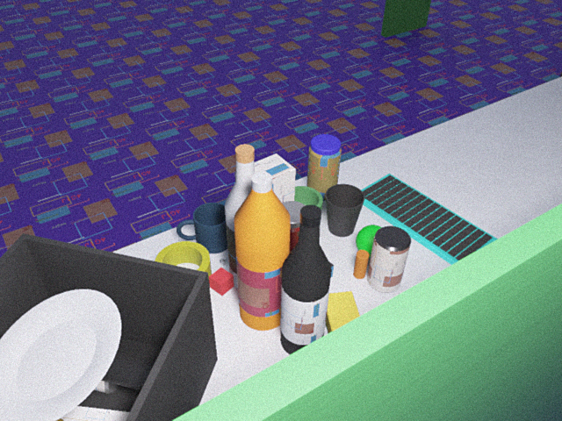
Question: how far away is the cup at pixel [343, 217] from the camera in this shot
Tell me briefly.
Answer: 106.5 centimetres from the camera.

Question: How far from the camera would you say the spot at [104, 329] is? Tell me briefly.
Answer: Close to 69.8 centimetres.

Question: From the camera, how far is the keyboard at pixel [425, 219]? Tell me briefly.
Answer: Close to 113.7 centimetres.

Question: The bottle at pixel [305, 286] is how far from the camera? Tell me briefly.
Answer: Depth: 76.6 centimetres.

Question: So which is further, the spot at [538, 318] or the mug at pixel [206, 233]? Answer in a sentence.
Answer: The mug at pixel [206, 233] is farther.

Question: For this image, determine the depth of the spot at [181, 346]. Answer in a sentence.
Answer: I'd say 68.3 centimetres.

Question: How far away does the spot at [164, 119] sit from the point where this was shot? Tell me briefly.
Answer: 267.5 centimetres from the camera.

